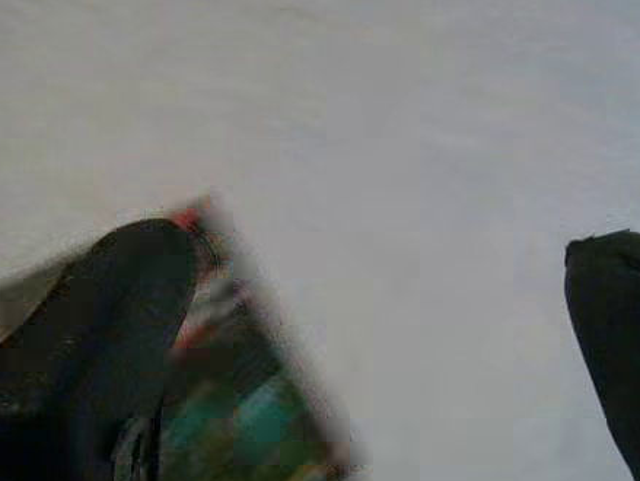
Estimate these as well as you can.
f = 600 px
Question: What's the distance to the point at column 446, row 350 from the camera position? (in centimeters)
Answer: 32.5 cm

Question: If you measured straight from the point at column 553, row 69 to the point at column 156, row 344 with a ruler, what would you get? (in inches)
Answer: 19.1 in

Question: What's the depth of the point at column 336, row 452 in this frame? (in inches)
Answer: 11.6 in

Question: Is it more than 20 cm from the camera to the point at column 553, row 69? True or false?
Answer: true

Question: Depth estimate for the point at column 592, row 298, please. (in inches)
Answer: 3.7 in

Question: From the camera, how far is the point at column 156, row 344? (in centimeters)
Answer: 8.5 cm

